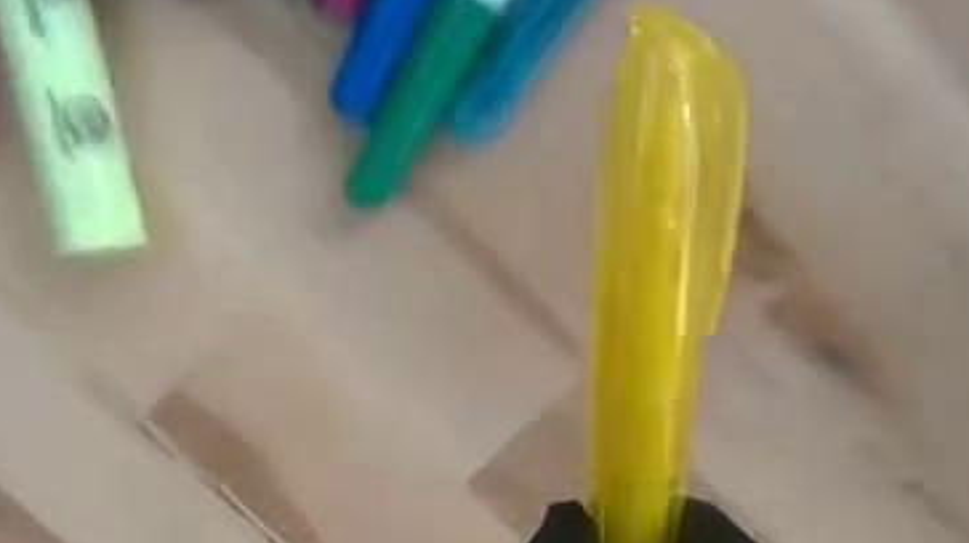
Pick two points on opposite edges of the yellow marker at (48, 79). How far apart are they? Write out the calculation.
Real size ≈ 1.8 cm
Edges: (15, 88), (105, 65)
Apparent size = √((105 - 15)² + (88 - 65)²) = 93 px
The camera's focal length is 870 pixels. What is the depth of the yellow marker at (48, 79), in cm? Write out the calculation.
Depth = focal length × real size / apparent size = 870 × 1.8 / 93 = 16.8 cm
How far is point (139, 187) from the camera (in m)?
0.190
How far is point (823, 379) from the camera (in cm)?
18.8
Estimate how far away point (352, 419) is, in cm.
20.2
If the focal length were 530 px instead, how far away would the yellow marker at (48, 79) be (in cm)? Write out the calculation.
Depth = focal length × real size / apparent size = 530 × 1.8 / 93 = 10.3 cm
